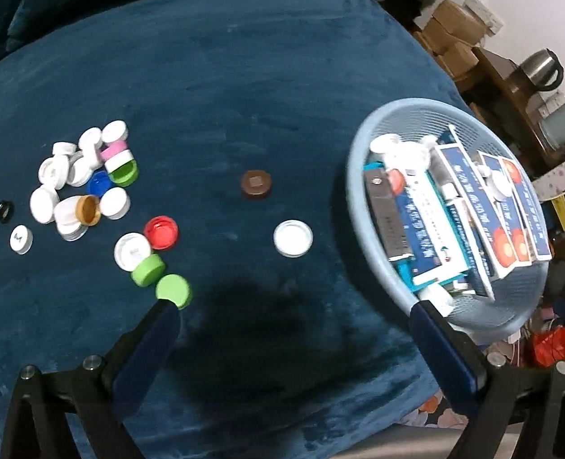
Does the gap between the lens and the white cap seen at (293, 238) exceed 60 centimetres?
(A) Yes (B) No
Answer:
(B) No
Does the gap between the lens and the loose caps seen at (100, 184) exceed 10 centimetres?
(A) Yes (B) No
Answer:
(A) Yes
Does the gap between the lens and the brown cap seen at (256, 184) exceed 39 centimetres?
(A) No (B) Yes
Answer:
(A) No
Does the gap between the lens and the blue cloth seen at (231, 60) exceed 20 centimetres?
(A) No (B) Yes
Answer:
(B) Yes
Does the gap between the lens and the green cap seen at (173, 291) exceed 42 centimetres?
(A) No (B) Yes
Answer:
(A) No
